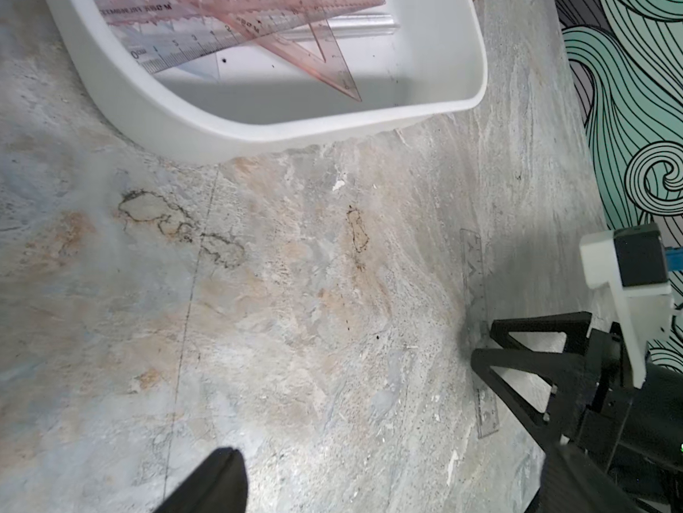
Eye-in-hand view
The gripper is, relative to the white storage box @ (189, 111) in this image, on the right.
depth from camera, the ruler @ (181, 7) vs the white storage box @ (189, 111): farther
The vertical direction in the image that takes the gripper toward the white storage box @ (189, 111) is up.
Compared with the ruler @ (181, 7), the jaws are further to the right in the image.
Sliding the white storage box @ (189, 111) over to the ruler @ (181, 7) would move it in the image in this vertical direction: up.
